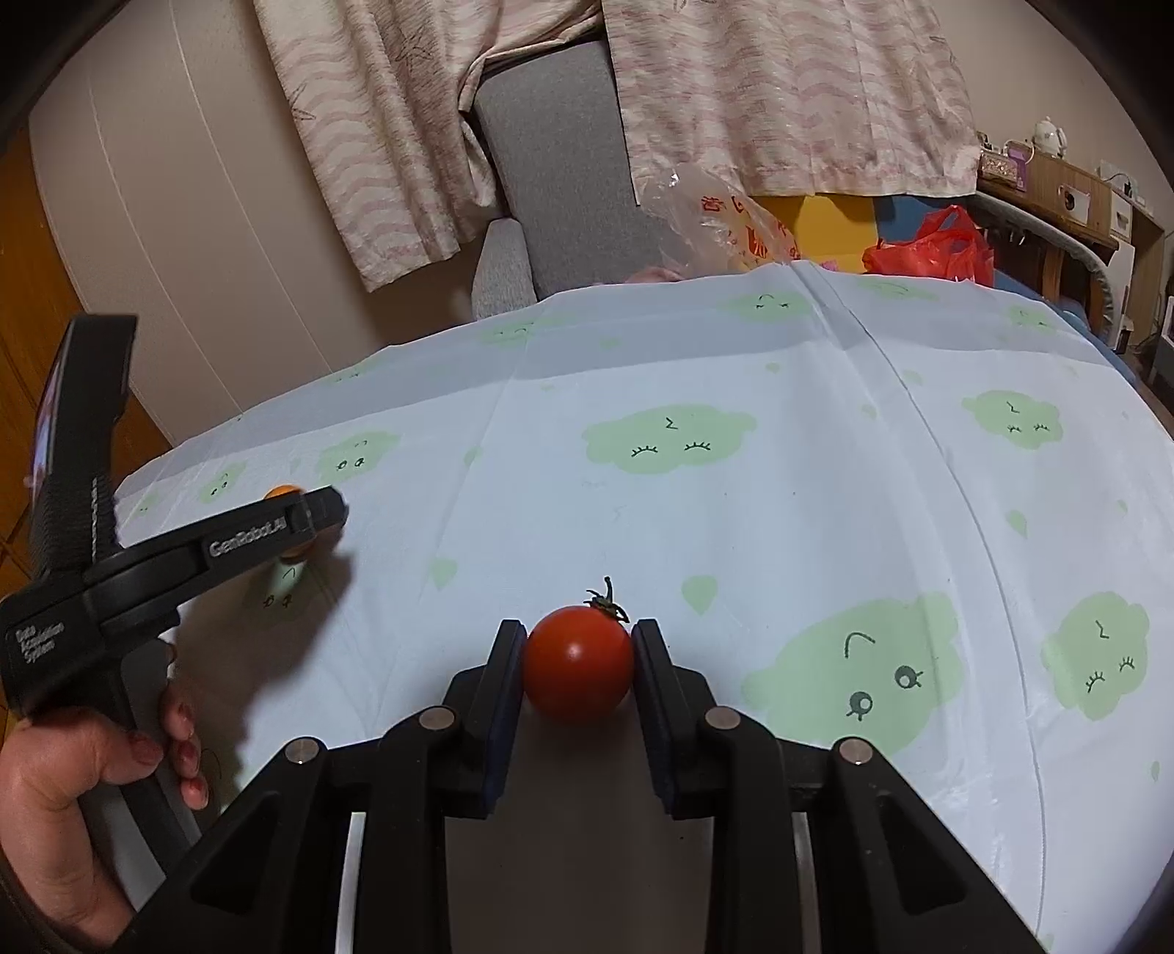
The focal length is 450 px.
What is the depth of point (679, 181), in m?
0.334
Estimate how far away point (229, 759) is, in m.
0.124
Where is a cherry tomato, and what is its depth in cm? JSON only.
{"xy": [577, 664], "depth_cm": 10.2}
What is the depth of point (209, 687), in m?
0.152
